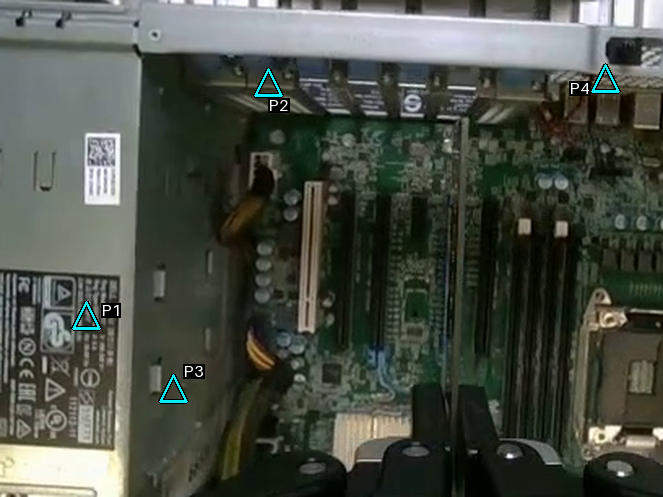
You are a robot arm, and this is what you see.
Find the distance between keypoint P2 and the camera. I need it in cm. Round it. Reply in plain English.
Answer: The depth is 26 centimeters.
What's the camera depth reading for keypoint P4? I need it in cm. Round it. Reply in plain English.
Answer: Roughly 22 centimeters from the viewpoint.
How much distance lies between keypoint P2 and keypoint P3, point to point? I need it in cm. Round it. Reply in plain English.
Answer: My estimate is 14 centimeters.
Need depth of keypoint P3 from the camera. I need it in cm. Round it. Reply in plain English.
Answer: Estimated at 29 centimeters.
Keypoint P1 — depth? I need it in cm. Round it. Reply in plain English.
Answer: Maybe 24 centimeters.
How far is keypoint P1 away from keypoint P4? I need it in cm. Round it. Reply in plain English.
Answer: Estimated: 21 centimeters.
